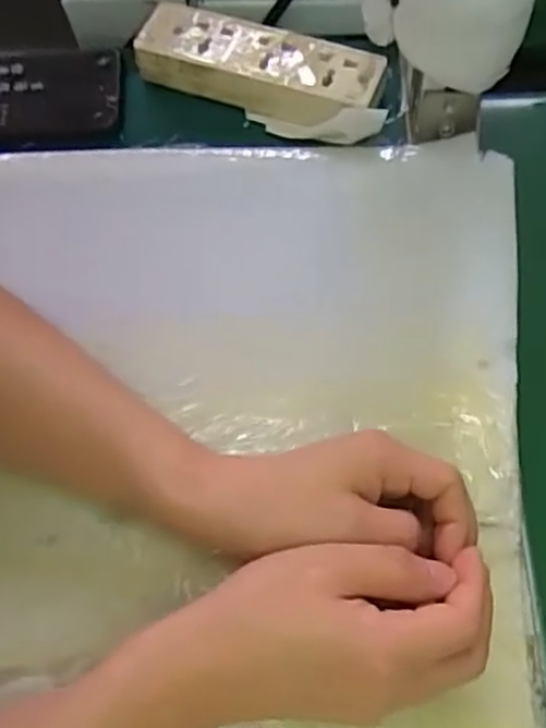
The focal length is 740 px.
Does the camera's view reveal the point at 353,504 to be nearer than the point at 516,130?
Yes

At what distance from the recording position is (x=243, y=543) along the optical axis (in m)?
0.33

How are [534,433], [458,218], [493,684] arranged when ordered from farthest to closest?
[534,433]
[458,218]
[493,684]

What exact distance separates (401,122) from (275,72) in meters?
0.10

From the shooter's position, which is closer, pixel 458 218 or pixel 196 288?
pixel 458 218

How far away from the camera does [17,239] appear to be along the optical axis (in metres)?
0.54

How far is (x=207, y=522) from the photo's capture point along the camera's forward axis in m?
0.34

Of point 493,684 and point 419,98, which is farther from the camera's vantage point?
point 419,98

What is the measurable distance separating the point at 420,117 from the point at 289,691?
37.3cm

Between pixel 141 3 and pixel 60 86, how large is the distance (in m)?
0.08

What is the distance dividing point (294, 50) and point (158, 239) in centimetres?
16.1

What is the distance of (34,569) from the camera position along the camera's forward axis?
1.323ft

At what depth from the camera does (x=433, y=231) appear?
1.601ft

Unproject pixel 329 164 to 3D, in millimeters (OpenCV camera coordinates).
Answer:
(40, -137, 513)

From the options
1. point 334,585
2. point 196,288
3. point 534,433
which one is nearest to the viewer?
point 334,585

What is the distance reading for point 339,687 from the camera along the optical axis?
0.966ft

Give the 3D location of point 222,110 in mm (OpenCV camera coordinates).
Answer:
(-35, -183, 546)

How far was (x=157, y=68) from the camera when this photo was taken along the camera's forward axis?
1.773ft

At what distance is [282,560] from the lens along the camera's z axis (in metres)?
0.31

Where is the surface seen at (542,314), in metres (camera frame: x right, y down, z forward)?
(0.252, -0.046, 0.683)

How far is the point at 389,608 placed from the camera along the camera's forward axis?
0.30 m

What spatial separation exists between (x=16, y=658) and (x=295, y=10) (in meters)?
0.47

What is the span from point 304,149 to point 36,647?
353 millimetres
